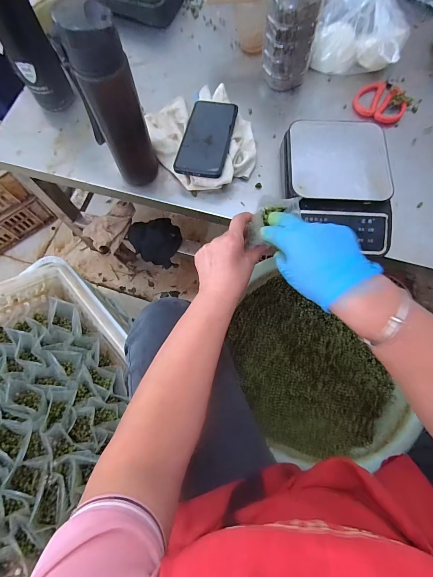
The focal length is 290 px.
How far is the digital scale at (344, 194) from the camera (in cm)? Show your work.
Opposite edges: (367, 121), (367, 255)
Actual size across the view ≈ 20.5 cm
Size in the image = 255 - 121 = 134 px
Depth = focal length * actual size / size in the image = 290 * 20.5 / 134 = 44.4 cm
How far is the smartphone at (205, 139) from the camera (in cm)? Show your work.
Opposite edges: (217, 102), (195, 176)
Actual size across the view ≈ 12.9 cm
Size in the image = sqrt((217 - 195)^2 + (176 - 102)^2) = 77 px
Depth = focal length * actual size / size in the image = 290 * 12.9 / 77 = 48.6 cm
